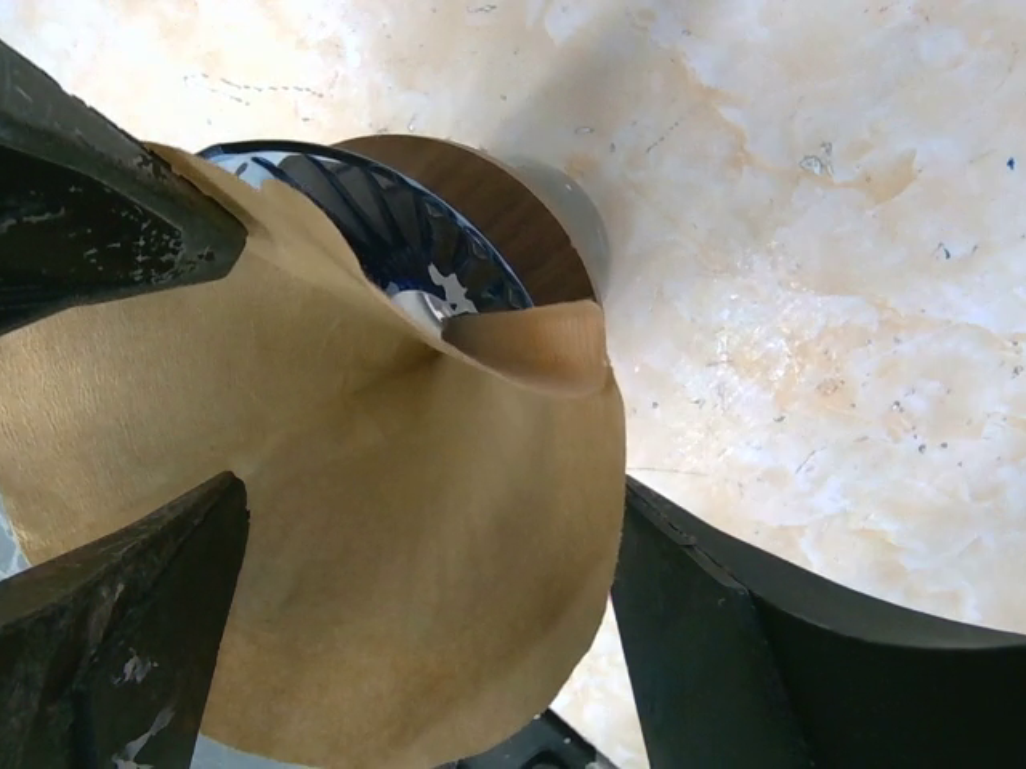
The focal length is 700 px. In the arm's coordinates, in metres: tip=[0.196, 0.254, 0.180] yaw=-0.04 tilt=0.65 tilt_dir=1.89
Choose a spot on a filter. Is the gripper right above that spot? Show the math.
Filter: pixel (372, 545)
Going straight down, the gripper lands at: (424, 484)
Gap right in the picture ~ -0.002 m
Gap up in the picture ~ 0.000 m
Picture right, in the arm's axes = (cos(yaw), sin(yaw)) = (cos(-0.04), sin(-0.04)) = (0.999, -0.040)
Picture up, in the arm's axes = (-sin(yaw), cos(yaw)) = (0.040, 0.999)
Move = gap right * picture right + gap up * picture up = -0.002 * (0.999, -0.040) + 0.000 * (0.040, 0.999) = (-0.002, 0.000) m
New position = tip + move = (0.196, 0.254) + (-0.002, 0.000) = (0.194, 0.254) m
Length of the move = sqrt((-0.002)**2 + 0.000**2) = 0.002 m
Lined up (within 0.02 m)? 0.002 < 0.02, so yes
